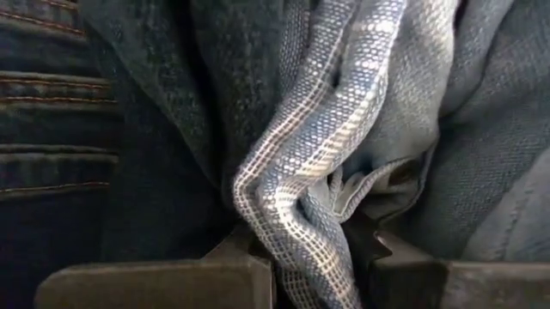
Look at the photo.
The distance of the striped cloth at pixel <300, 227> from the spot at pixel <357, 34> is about 5cm.
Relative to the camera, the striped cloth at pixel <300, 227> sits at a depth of 7cm.
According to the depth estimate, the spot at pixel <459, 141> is 10cm from the camera.
